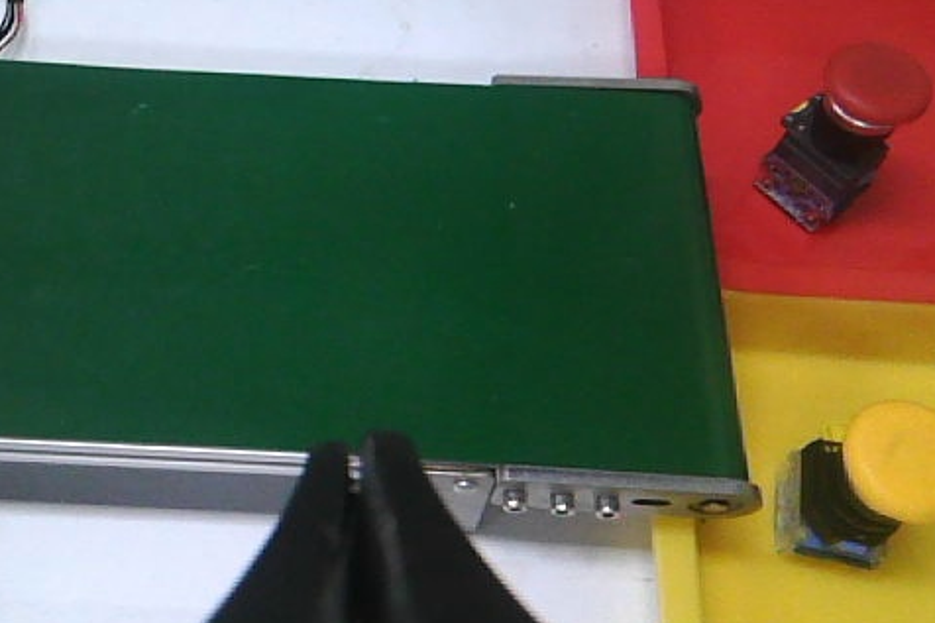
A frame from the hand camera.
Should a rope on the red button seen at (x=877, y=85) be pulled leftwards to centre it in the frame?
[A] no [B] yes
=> B
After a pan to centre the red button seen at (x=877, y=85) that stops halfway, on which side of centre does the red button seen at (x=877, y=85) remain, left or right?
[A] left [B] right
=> B
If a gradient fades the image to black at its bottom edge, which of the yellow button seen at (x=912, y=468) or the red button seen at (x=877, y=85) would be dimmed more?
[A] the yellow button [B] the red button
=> A
